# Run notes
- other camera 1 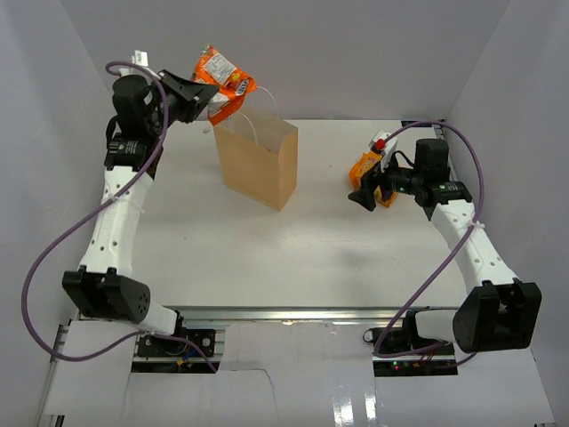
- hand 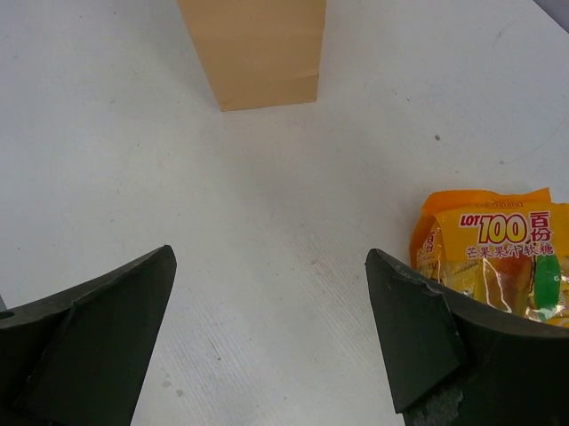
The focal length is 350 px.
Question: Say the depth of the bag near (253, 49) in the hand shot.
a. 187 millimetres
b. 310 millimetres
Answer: b.

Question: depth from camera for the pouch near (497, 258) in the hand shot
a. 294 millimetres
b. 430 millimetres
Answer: a.

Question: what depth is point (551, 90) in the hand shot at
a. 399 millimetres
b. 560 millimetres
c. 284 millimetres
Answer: a.

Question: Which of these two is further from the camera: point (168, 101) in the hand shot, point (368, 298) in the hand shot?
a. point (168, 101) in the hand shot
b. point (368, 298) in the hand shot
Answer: a.

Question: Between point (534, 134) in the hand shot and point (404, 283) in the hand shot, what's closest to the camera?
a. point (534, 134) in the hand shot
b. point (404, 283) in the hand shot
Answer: b.

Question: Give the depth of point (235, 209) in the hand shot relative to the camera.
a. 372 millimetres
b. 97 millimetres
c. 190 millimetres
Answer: a.

